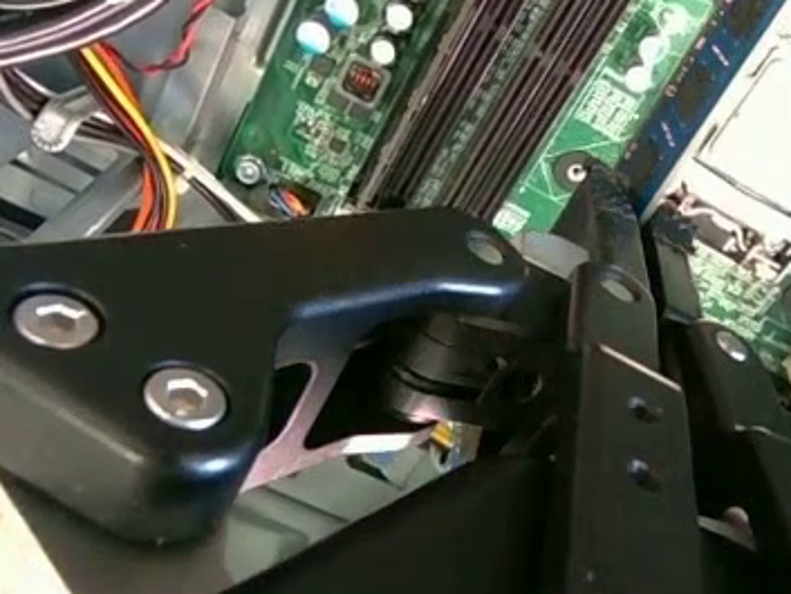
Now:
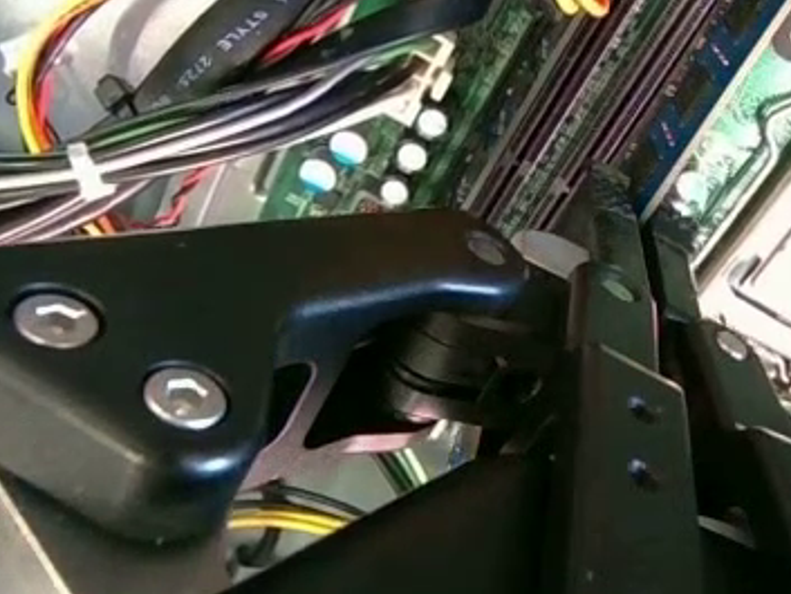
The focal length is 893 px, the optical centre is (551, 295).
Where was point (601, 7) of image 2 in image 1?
out of view
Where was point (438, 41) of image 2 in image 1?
out of view
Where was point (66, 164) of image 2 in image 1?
out of view
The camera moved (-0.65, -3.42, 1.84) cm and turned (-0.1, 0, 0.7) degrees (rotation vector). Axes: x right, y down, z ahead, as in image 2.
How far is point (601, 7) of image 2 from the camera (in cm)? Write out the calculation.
Match in image 1: out of view, so can't triangulate
Estimated depth ≈ 12.0 cm
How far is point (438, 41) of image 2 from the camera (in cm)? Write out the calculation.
Match in image 1: out of view, so can't triangulate
Estimated depth ≈ 15.9 cm
